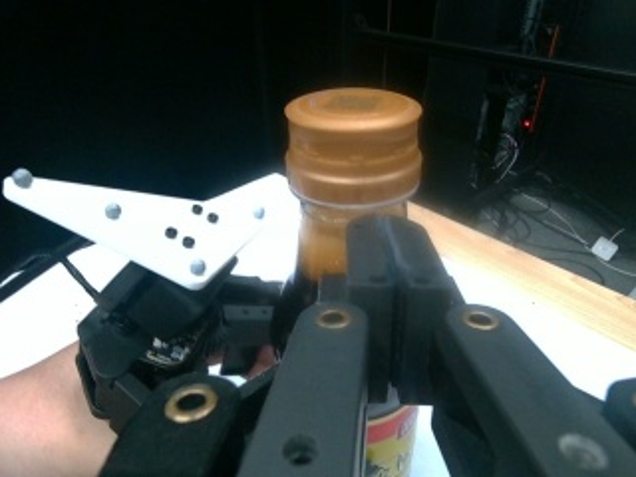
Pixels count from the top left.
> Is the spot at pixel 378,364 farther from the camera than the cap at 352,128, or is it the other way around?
cap at 352,128
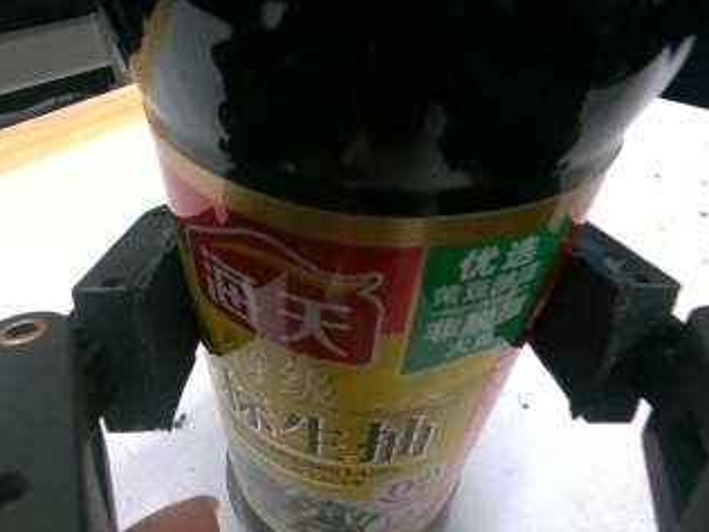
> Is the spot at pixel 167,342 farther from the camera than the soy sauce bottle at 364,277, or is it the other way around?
spot at pixel 167,342
